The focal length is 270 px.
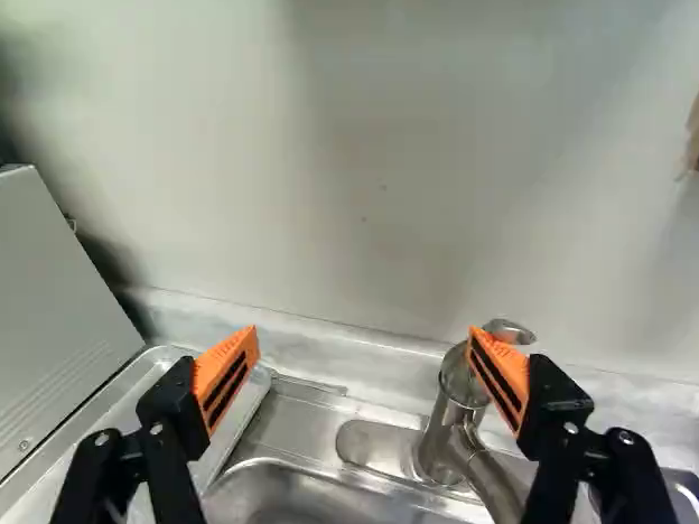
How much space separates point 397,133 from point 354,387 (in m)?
0.350

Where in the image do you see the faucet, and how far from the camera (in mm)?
(443, 430), 247 mm

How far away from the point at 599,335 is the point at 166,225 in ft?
1.869

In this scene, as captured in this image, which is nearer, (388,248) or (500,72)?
(500,72)

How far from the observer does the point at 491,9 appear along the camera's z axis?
18.6 cm

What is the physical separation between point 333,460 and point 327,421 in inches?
1.94

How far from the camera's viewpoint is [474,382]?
0.212 m

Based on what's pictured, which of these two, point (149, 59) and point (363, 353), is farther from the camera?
point (363, 353)

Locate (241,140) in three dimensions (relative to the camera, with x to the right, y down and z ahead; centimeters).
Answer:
(-11.3, -12.7, 28.9)

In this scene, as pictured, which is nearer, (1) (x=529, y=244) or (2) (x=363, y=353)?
(1) (x=529, y=244)

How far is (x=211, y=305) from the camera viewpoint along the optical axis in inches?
17.32

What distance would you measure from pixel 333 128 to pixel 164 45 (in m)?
0.179

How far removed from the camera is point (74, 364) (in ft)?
1.174

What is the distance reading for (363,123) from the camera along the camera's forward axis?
9.79 inches

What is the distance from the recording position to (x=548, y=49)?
18.8 cm

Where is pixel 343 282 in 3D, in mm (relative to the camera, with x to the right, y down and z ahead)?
(-8, 28, 352)

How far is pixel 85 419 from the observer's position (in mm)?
365

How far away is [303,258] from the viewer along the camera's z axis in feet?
1.144
